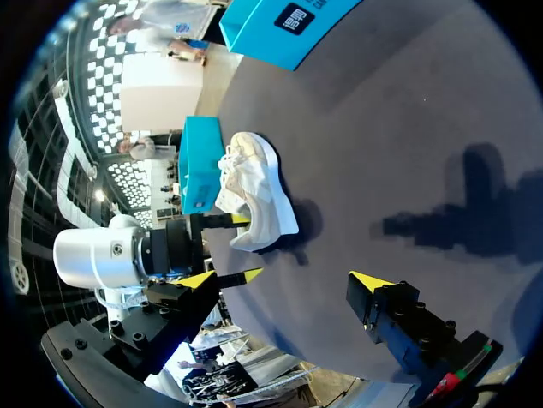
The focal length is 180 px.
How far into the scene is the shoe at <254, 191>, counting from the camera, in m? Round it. about 0.32 meters
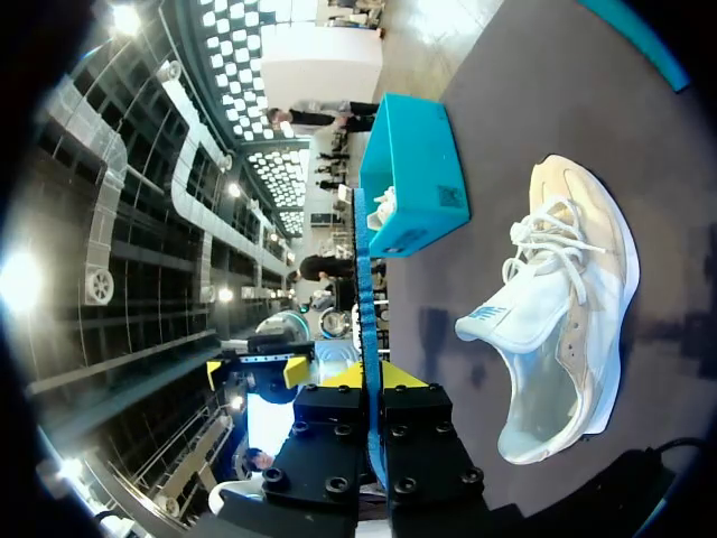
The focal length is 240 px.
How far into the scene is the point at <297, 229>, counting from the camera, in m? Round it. about 7.57 meters
